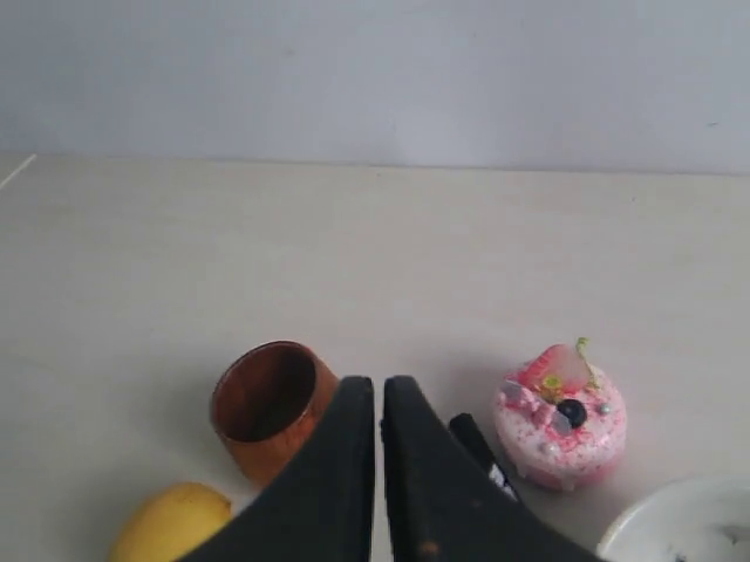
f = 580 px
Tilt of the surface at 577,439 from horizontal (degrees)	19
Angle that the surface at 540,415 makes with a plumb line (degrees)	60
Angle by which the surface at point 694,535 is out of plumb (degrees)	19
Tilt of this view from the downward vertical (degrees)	47
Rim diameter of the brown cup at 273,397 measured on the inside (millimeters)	64
